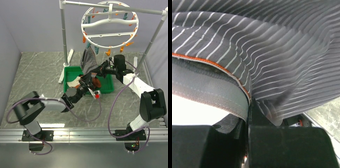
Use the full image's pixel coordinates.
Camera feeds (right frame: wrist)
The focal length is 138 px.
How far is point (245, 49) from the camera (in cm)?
11.4
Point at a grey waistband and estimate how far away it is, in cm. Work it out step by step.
Location: (191, 87)
Edges: (188, 99), (198, 67)
Size in the image = sqrt((198 - 188)**2 + (99 - 67)**2) = 34 px
Actual size ~ 2.1 cm
Distance = focal length * actual size / size in the image = 138 * 2.1 / 34 = 8.5 cm
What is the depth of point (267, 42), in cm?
11.6
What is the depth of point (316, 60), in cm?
14.2
